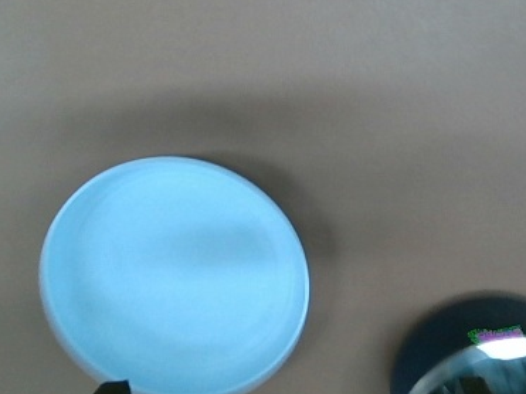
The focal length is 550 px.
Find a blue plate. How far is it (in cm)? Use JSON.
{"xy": [175, 272], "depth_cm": 43.4}
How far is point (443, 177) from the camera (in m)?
0.414
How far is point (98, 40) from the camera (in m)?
0.399
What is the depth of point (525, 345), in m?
0.350
